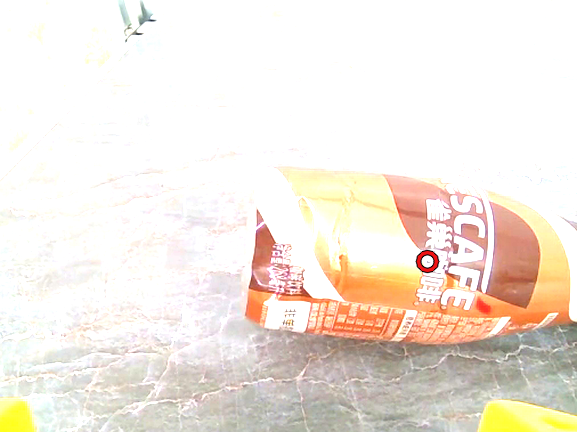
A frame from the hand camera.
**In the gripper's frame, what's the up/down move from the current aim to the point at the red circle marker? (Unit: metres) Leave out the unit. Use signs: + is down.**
-0.012

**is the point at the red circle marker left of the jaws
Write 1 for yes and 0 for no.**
0

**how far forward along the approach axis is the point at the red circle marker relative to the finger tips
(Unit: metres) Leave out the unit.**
0.053

